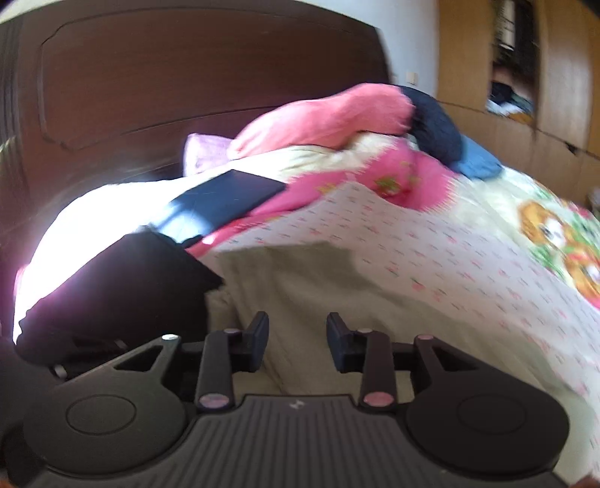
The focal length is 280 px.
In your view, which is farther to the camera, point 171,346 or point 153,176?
point 153,176

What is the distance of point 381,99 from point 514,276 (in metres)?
0.542

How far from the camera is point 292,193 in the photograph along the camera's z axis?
48.3 cm

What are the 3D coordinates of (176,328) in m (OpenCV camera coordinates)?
(-0.101, 0.066, 0.216)

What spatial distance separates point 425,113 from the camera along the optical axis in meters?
0.666

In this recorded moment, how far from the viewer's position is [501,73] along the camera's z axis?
1496mm

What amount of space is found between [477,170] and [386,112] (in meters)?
0.324

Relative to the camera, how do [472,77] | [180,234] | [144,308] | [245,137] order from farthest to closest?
1. [472,77]
2. [245,137]
3. [180,234]
4. [144,308]

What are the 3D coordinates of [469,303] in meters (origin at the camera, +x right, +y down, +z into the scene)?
(0.204, 0.061, 0.279)

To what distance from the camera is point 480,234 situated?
40.0cm

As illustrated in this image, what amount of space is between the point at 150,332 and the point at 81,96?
570mm

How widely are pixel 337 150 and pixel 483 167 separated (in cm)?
45.2

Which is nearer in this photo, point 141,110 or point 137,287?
point 137,287

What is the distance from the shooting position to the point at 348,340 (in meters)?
0.090

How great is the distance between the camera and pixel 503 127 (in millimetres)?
1453

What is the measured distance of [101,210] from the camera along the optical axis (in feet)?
1.329

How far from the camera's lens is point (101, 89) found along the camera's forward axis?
432 millimetres

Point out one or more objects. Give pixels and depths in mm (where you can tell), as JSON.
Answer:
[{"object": "pink quilt", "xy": [322, 116], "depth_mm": 562}, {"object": "pants", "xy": [318, 292]}, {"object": "navy garment", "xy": [435, 127], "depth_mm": 646}]
